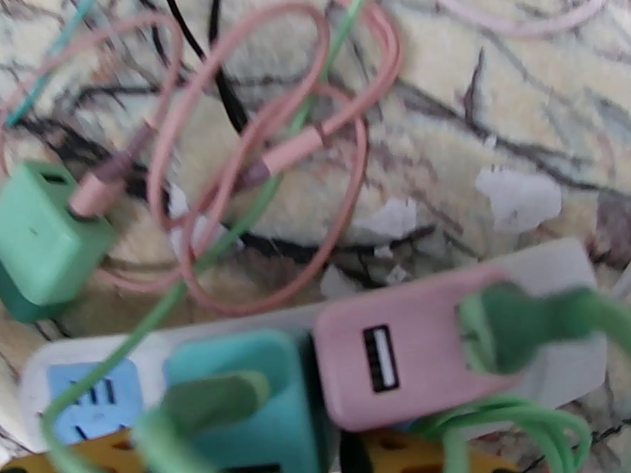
Which way across the photo must the pink adapter seen at (393, 358) be dragged so that it reaches the green plug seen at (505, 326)? Answer right or left.
right
Answer left or right: which side of the hand is the teal adapter seen at (35, 253) on in the photo?
left
i need to know: does the green plug go farther from the camera or closer to the camera when it's moved to the teal adapter seen at (35, 253)?
farther
